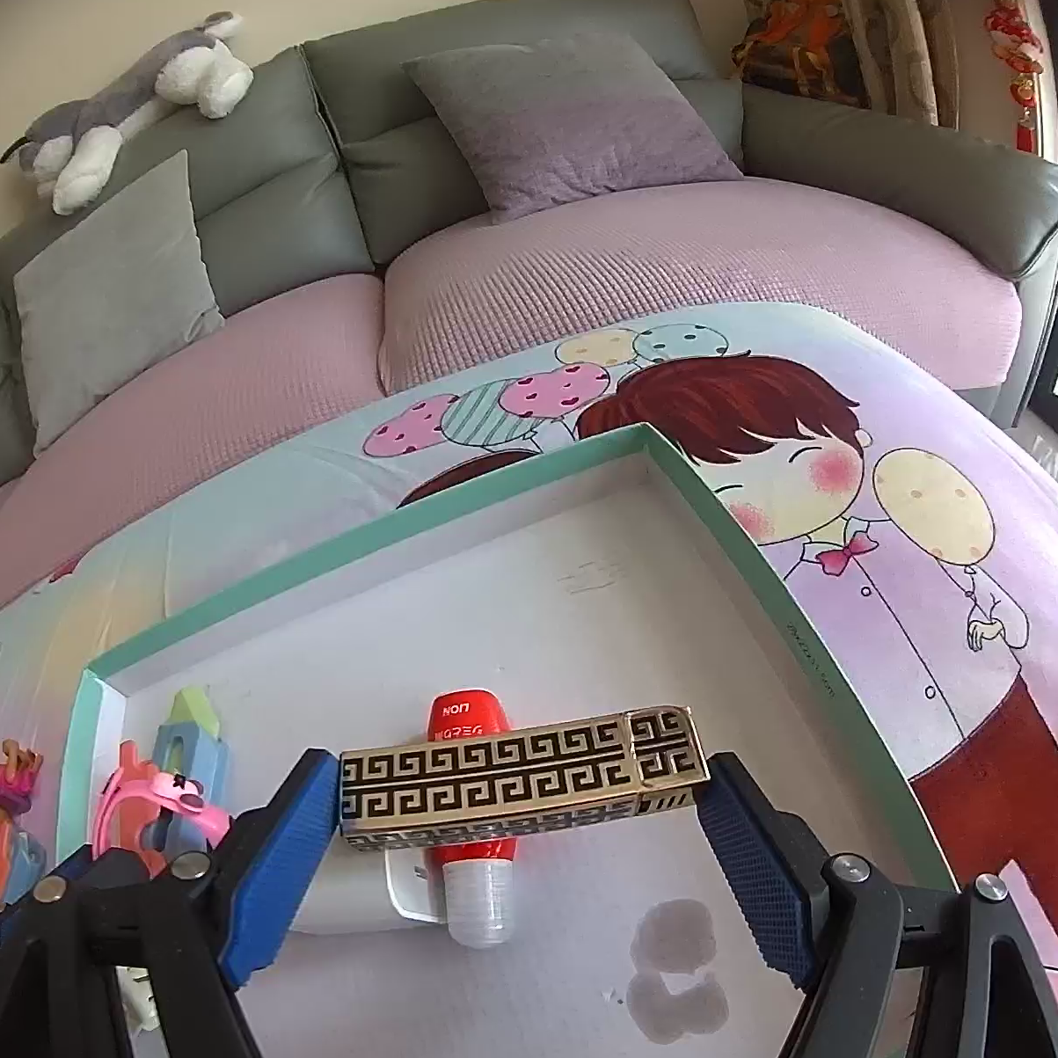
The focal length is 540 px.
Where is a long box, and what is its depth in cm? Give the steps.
Location: (523, 768)
Edges: (514, 732), (529, 834)
Apparent size = √((529 − 514)² + (834 − 732)²) = 103 px
Physical size ≈ 2.3 cm
Distance from the camera = focal length × physical size / apparent size = 540 × 2.3 / 103 = 12.1 cm
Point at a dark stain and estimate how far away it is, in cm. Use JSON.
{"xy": [677, 966], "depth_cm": 12.0}
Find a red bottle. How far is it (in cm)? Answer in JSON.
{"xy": [466, 719], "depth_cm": 15.8}
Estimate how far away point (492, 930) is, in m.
0.12
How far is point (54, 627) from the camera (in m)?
0.29
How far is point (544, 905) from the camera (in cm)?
13.9
